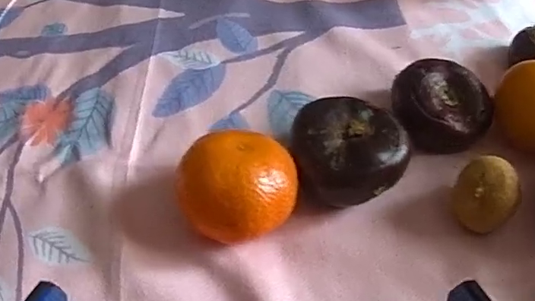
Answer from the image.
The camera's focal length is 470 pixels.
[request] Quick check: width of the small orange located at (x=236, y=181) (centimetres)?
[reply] 3.7 cm
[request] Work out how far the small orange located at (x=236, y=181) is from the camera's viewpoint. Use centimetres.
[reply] 13.5 cm
